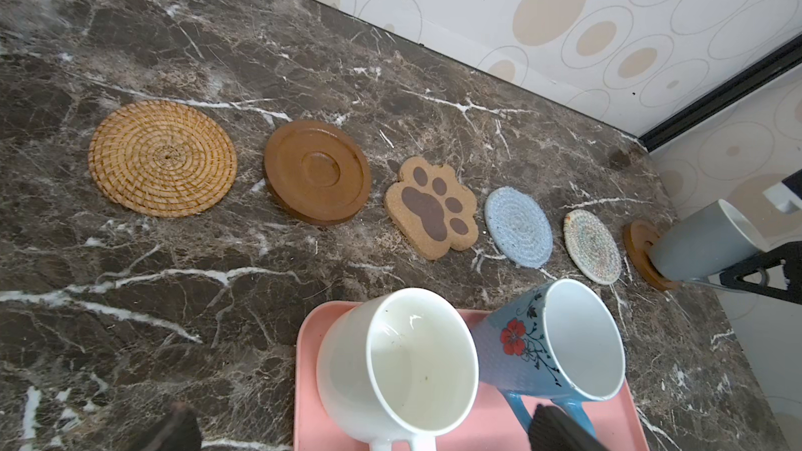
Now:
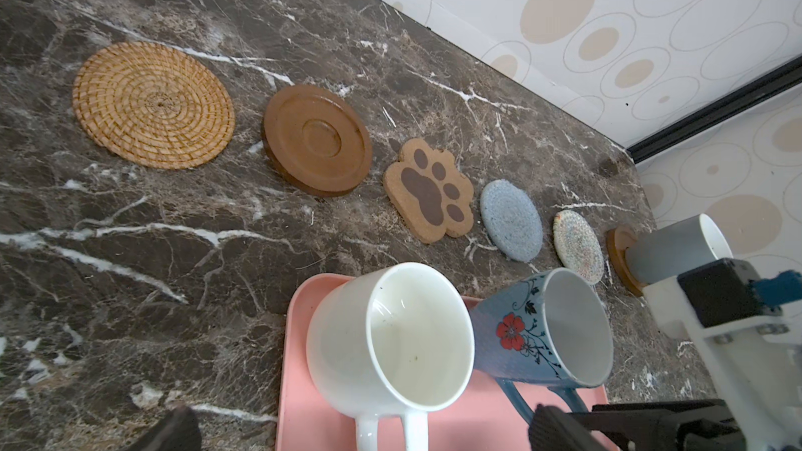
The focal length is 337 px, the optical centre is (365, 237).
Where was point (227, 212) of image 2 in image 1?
[234, 251]
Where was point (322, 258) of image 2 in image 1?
[328, 286]
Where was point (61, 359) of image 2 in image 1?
[89, 406]
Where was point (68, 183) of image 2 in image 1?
[88, 241]
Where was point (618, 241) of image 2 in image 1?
[636, 236]
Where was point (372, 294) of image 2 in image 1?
[372, 322]
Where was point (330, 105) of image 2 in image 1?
[327, 135]
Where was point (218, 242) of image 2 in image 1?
[227, 281]
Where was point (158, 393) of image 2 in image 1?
hidden
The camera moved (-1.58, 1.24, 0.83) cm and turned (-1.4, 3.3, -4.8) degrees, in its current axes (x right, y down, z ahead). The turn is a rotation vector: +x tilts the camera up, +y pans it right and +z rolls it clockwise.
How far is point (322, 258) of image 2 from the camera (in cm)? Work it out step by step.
In image 1: (328, 286)
Lens distortion: small
Corrected for the turn = (328, 286) rotated by (1.4, -3.3, 4.8) degrees = (305, 274)
Parallax in x = 305 - 322 = -17 px
Pixels from centre = 305 - 365 = -60 px
Depth = (focal length * move right - pixels from centre * move ahead) / parallax = (337 * (-1.58) - (-60) * 0.83) / (-17) = (-532.46 - (-49.8)) / (-17) = -482.66 / (-17) = 28.4 cm
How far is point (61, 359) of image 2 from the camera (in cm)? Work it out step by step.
In image 1: (89, 406)
Lens distortion: small, but non-square pixels can throw off triangulation
Depth: about 18.8 cm
